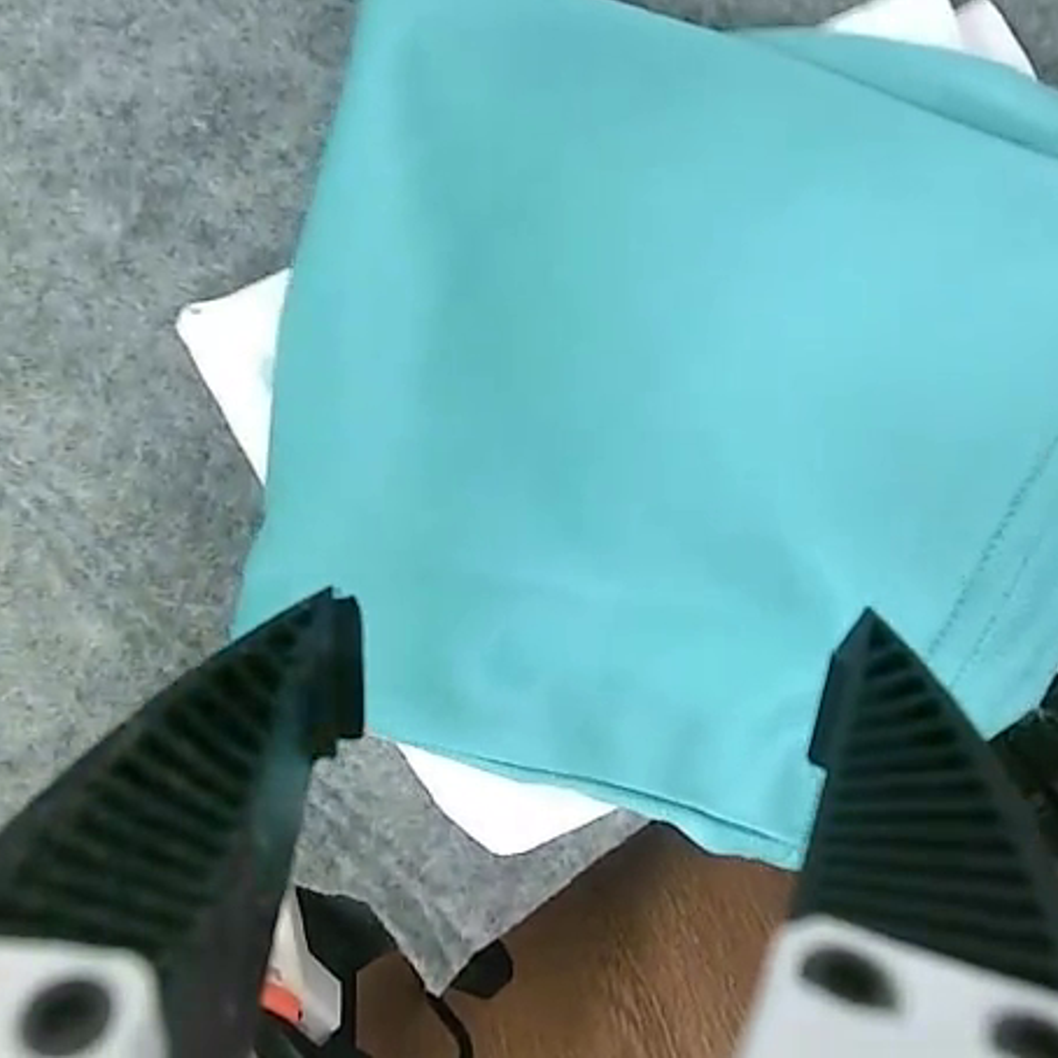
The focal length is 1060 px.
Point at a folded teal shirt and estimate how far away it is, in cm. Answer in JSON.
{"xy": [676, 385], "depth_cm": 20.4}
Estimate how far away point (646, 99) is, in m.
0.190
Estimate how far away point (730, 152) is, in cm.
19.1
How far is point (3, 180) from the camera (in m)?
0.221
